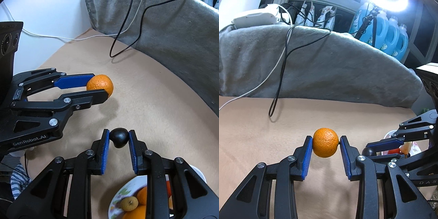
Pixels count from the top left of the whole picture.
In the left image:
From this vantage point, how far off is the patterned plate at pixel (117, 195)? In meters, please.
roughly 0.115 m

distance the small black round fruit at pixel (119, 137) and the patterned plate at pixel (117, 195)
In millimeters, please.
roughly 98 mm

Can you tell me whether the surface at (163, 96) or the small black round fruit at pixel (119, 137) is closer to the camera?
the small black round fruit at pixel (119, 137)

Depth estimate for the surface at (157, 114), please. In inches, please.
roughly 7.0 in

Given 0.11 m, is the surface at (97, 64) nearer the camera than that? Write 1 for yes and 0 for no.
0

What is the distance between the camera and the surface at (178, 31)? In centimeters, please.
roughly 11.8 cm

